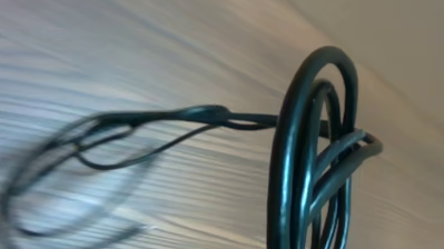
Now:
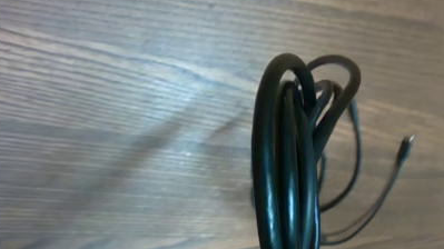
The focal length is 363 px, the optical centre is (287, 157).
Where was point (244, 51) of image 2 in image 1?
[153, 190]
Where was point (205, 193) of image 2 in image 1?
out of view
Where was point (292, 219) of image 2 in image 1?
on the gripper
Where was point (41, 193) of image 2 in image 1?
out of view
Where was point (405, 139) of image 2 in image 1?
out of view
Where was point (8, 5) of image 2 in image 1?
out of view
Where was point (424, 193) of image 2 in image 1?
out of view
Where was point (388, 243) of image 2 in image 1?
out of view
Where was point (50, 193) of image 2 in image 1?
out of view
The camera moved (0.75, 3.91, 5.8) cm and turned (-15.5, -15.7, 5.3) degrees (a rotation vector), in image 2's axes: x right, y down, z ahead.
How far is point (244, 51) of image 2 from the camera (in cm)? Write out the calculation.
Same point in image 1: (153, 190)
Lens distortion: small
Corrected for the turn = (153, 190) rotated by (15.5, 15.7, -5.3) degrees = (257, 99)
Disparity in y = 99 - 51 = 48 px
Pixels from centre = 99 - 157 = -58 px
Depth = (focal length * move down - pixels from centre * move ahead) / disparity = (363 * 3.91 - (-58) * 5.8) / 48 = (1419.33 - (-336.4)) / 48 = 1755.73 / 48 = 36.6 cm
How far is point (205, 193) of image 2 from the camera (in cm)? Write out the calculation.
Same point in image 1: out of view, so can't triangulate
Depth by eye ~ 34.9 cm
